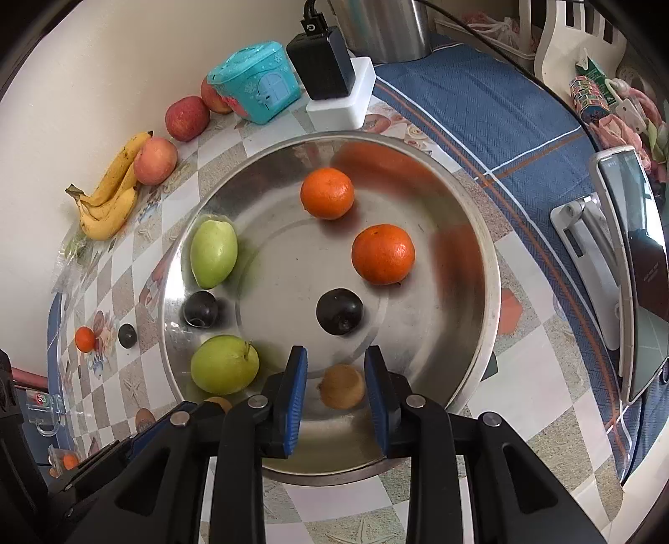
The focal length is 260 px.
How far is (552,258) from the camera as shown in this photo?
0.124 metres

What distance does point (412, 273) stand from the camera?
0.498ft

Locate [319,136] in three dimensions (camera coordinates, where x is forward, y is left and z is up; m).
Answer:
(0.166, 0.010, 0.112)

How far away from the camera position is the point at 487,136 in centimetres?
16.1

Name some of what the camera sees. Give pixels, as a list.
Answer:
- stand [591,268]

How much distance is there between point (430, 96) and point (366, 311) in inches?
8.80

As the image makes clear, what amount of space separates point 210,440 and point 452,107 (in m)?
0.289

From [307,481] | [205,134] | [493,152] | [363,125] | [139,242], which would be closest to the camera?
[307,481]

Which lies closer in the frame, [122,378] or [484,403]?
[484,403]

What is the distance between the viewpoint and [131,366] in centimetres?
21.2

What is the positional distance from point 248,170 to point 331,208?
0.085 metres

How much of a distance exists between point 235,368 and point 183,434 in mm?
83

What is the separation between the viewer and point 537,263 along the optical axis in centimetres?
12.7

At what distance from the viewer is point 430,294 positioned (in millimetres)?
144

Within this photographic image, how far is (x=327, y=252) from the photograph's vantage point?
0.572ft

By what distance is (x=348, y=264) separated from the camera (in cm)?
16.7

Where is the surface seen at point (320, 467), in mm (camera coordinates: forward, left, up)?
(110, 6, -93)

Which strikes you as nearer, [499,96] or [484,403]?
[484,403]
